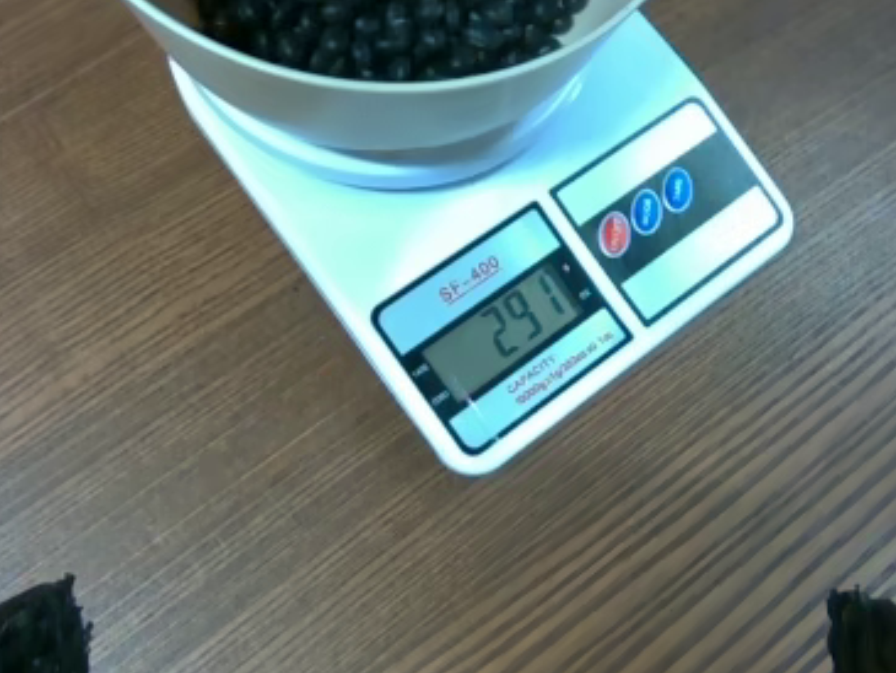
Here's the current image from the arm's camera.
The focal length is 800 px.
**After going 40 cm forward, am I still short of the small white rectangular digital scale at pixel (686,197)?
Options: Yes | No**
No

**gripper to the grey display at pixel (511,327): go left or go right?
Options: left | right**
right

**State the lateral offset of the small white rectangular digital scale at pixel (686,197) with respect to the gripper tips.
Options: 7.1 cm left | 7.1 cm right**
7.1 cm right

